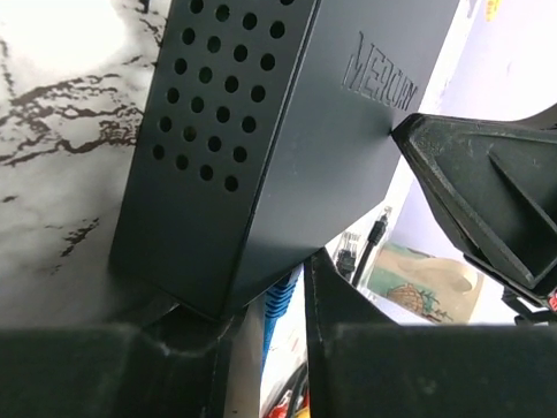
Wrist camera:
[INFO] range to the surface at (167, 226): 0.078 metres
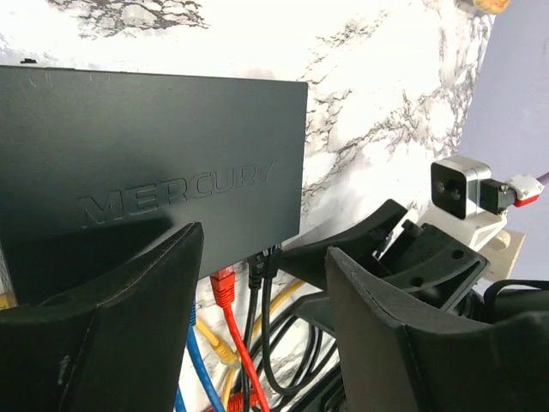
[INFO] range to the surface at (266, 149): 0.187 metres
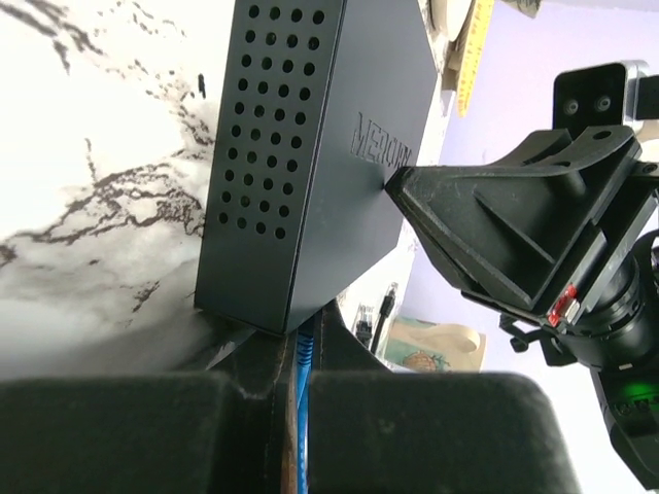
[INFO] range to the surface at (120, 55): 0.063 metres
